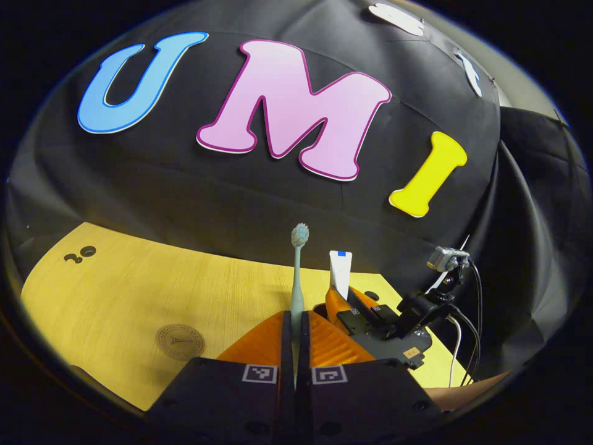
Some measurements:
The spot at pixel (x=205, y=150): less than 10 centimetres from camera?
no
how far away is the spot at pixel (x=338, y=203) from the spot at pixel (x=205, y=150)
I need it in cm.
About 33.8 centimetres apart.
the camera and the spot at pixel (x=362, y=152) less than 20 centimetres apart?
no
